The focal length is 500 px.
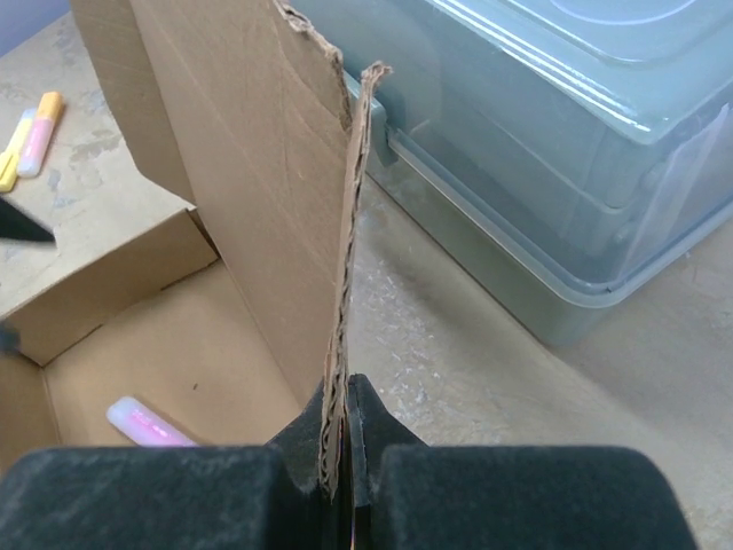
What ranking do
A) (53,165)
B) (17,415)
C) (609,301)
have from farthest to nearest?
(53,165) → (17,415) → (609,301)

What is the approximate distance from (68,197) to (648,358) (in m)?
0.552

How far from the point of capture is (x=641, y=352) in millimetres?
346

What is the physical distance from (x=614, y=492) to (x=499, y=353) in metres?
0.341

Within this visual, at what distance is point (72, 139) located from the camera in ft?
1.828

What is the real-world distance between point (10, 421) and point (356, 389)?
0.349m

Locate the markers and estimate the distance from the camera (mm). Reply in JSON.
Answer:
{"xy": [32, 143], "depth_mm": 544}

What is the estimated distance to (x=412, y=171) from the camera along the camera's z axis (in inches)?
13.93

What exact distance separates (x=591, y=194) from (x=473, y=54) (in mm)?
86

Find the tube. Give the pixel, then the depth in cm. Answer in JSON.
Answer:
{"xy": [144, 422], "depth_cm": 36.0}

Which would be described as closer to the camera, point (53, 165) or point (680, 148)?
point (680, 148)

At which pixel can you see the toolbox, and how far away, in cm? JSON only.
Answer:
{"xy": [603, 138], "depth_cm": 20.3}

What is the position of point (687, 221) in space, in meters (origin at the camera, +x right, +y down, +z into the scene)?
(0.165, -0.027, 0.259)

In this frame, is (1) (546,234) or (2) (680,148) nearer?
(2) (680,148)

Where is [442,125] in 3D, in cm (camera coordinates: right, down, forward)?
(4.5, -9.0, 30.1)

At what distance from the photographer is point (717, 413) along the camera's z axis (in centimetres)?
32.0

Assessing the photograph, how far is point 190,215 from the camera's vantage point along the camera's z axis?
1.303 ft

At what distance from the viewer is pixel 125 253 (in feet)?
1.280

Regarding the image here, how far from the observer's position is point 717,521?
29.2 centimetres

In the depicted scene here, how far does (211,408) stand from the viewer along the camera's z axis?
36.9 cm
